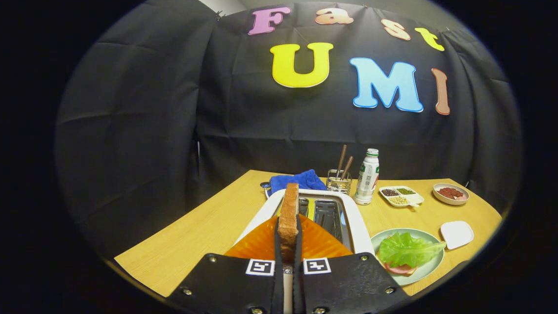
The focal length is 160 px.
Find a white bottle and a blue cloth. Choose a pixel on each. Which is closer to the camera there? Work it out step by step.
White bottle: pixel (368, 170), depth ≈ 44.0 cm
Blue cloth: pixel (307, 179), depth ≈ 50.8 cm
Compare the depths: 44.0 < 50.8
Closer: white bottle
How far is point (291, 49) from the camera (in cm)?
63.3
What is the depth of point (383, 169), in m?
0.67
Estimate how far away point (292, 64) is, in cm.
64.5
